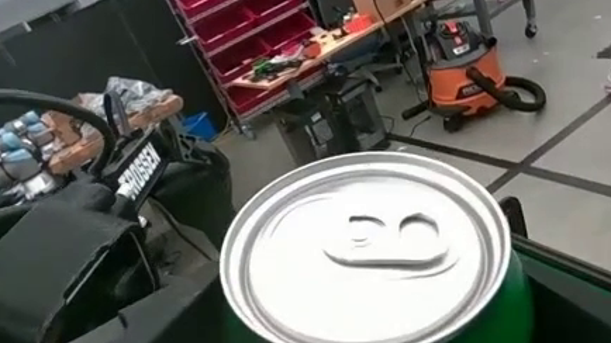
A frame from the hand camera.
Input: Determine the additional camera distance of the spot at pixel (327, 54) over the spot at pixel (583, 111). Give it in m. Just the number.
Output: 0.50
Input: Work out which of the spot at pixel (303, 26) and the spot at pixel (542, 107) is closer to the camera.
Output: spot at pixel (542, 107)
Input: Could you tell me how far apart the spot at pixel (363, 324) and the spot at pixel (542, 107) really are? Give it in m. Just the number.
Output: 3.11
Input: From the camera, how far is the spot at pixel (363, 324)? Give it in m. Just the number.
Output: 0.08
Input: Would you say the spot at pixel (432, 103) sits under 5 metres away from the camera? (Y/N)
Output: Y
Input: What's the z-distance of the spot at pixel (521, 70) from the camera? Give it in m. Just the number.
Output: 3.35
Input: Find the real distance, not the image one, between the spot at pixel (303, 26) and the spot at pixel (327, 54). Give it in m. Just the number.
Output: 1.67
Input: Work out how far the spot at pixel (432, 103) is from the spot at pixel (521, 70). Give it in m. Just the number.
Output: 0.80
